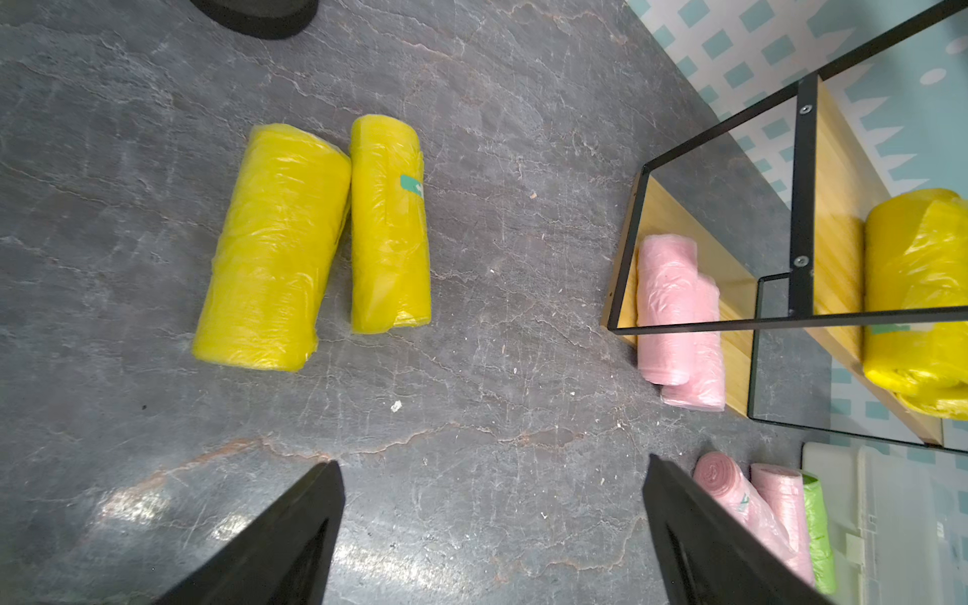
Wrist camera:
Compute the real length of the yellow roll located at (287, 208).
12.9 cm.
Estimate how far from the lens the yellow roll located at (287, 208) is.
19.2 cm.
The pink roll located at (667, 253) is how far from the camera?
35.5 cm.
